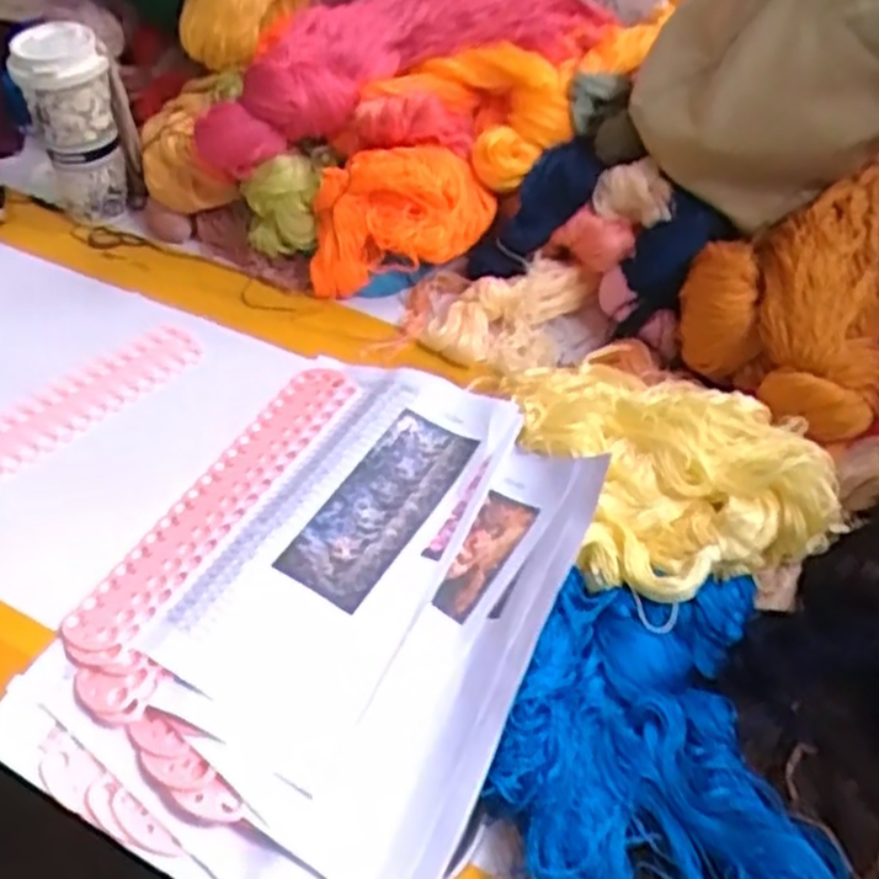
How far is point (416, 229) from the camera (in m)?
0.761
